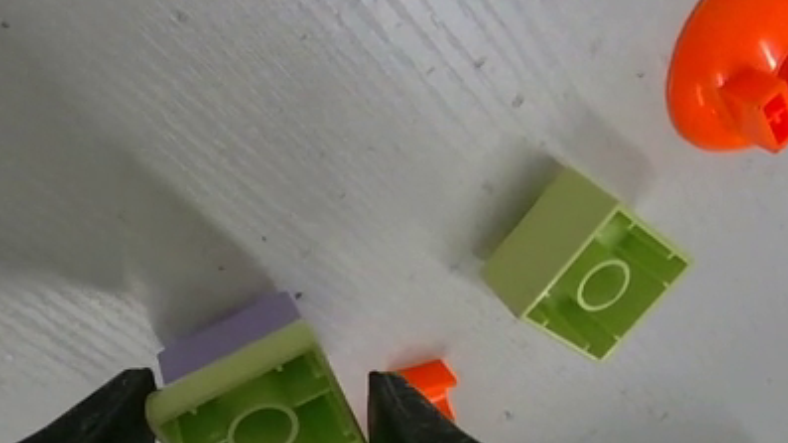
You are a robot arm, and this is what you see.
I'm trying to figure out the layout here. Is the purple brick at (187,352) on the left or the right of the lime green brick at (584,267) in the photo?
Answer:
left
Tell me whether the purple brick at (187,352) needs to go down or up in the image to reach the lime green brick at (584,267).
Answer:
up
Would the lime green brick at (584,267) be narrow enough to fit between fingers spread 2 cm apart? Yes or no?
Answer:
no
